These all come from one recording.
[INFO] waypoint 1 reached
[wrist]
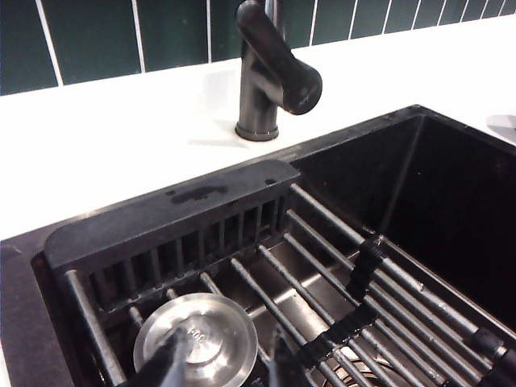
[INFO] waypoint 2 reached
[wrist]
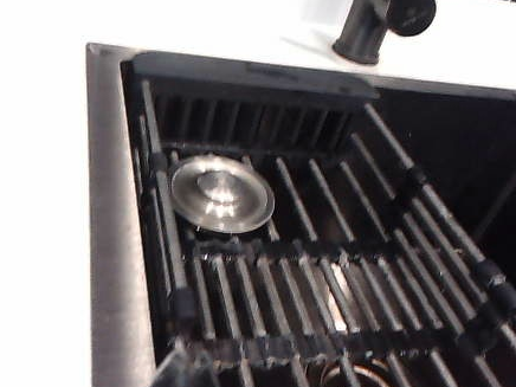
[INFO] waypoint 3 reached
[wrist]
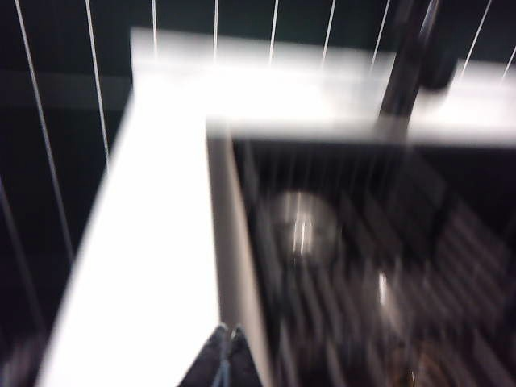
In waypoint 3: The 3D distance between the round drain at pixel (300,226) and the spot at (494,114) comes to 0.427 metres.
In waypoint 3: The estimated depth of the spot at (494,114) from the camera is 0.594 metres.
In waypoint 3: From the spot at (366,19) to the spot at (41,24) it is 0.417 metres.
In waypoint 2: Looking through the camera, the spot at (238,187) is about 0.406 metres away.
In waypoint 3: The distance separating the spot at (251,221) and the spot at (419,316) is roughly 0.164 metres.
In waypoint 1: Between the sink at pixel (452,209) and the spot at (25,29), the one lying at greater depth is the sink at pixel (452,209).
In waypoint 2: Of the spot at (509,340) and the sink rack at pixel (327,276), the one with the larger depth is the sink rack at pixel (327,276).
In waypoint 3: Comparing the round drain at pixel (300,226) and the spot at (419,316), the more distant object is the round drain at pixel (300,226).
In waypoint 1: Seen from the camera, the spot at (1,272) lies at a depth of 0.229 metres.
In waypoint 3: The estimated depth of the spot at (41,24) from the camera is 0.442 metres.
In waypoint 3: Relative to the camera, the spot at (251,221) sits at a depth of 0.306 metres.
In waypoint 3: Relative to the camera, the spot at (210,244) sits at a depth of 0.253 metres.
